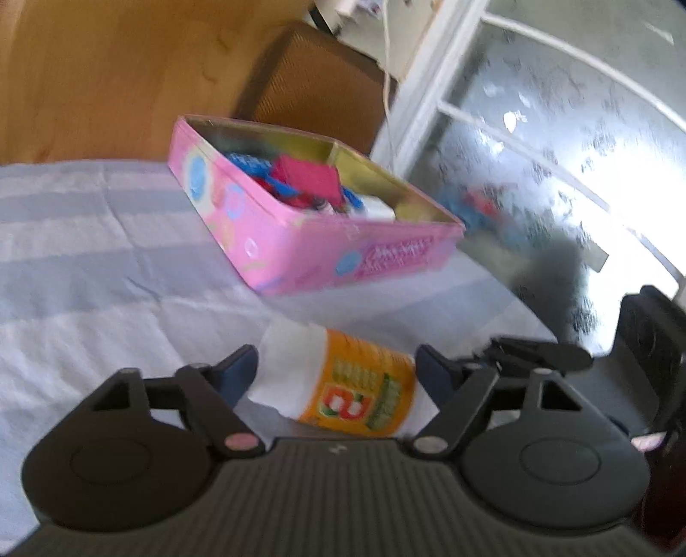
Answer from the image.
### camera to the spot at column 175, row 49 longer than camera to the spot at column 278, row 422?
yes

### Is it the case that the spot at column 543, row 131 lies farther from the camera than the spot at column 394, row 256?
yes

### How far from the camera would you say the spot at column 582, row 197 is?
18.4 inches

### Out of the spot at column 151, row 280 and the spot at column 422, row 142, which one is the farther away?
the spot at column 422, row 142

